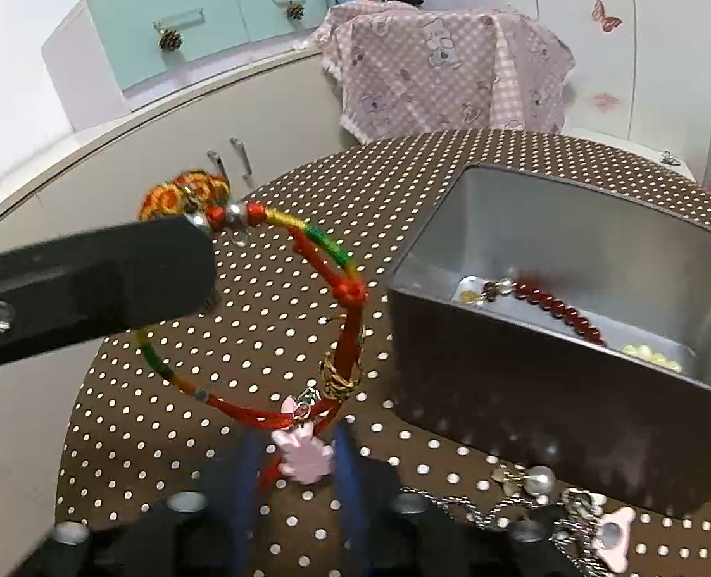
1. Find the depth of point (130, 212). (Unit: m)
0.609 m or so.
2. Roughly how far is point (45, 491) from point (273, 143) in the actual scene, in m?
About 0.896 m, straight-line.
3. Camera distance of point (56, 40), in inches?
23.2 in or so.
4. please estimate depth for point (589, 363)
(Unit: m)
Looks like 0.085 m.
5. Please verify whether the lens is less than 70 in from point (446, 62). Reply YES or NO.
YES
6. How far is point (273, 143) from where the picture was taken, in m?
The camera is 0.860 m from point (273, 143).
